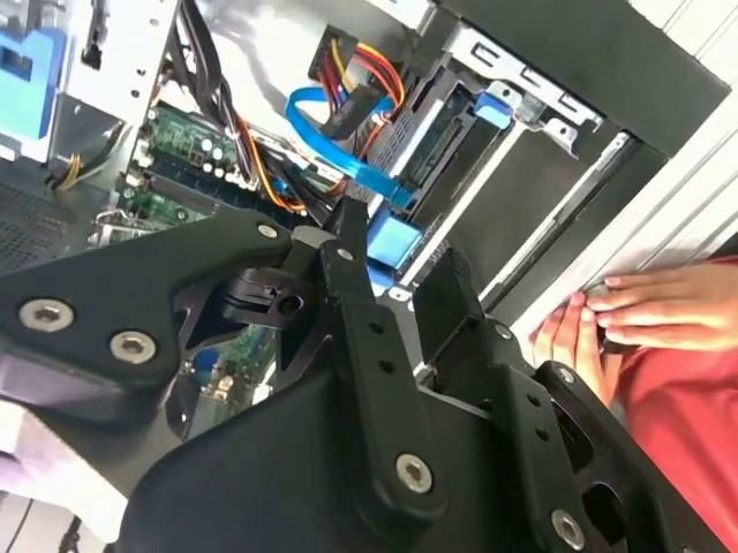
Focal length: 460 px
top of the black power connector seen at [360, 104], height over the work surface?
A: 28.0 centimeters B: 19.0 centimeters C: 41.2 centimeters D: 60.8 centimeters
B
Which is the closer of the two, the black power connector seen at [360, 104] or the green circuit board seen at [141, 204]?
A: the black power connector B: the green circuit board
A
